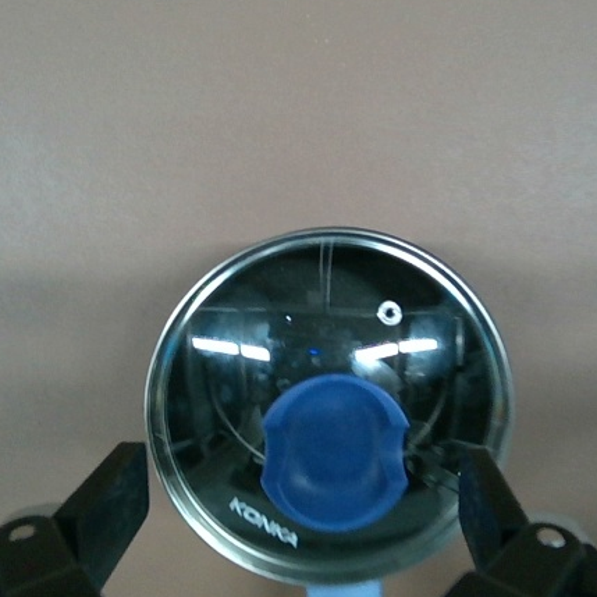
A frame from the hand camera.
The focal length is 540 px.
### Which way, and how far, should the hand shift sideways to be centered on the lid at (336, 457), in cm? Use a full sentence.
The left/right gap between the gripper fingers and the lid at (336, 457) measures 0.9 cm right.

### Would moving the gripper 2.8 cm in its pointing direction leave it still before the lid at (336, 457)? Yes or no?
yes

### Looking at the image, how far left or right of the fingertips is the blue knob, in cm? Use a full sentence.
Relative to the jaws, the side-to-side position of the blue knob is 0.9 cm right.

### If the hand keeps moving straight where it points, how far until the fingertips are level with the blue knob, in cm? Use a full sentence.
The forward distance from the fingertips along the gripper's pointing direction to the blue knob is 4.1 cm.

